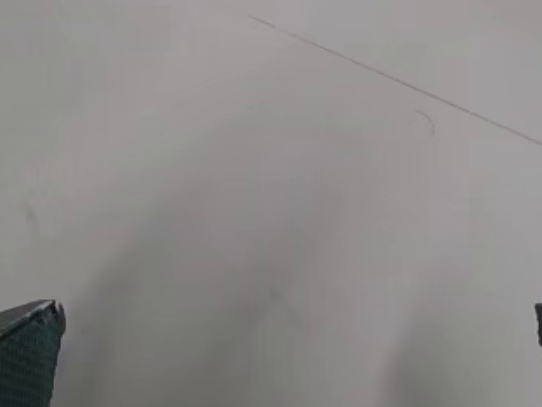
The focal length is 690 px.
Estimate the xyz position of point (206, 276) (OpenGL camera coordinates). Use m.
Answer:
(-0.014, -0.016, -0.150)

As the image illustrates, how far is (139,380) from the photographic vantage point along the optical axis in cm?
12.9

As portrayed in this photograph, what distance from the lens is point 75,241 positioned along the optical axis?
145mm

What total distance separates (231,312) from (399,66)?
11.8 centimetres

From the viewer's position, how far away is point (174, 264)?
0.490ft

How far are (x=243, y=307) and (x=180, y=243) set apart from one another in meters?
0.021

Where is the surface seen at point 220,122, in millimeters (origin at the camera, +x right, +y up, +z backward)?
(-14, 22, -185)

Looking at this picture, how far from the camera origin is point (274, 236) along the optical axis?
16.3cm

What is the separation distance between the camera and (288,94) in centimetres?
20.2

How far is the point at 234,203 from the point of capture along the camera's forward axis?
0.166m

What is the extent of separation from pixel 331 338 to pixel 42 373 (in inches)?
2.87

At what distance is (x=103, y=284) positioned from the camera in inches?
5.52

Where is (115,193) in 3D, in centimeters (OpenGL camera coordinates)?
(-3.6, 0.2, -15.7)

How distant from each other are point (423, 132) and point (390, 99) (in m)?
0.015

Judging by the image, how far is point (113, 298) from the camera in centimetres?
13.9

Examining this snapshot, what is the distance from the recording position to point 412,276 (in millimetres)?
166
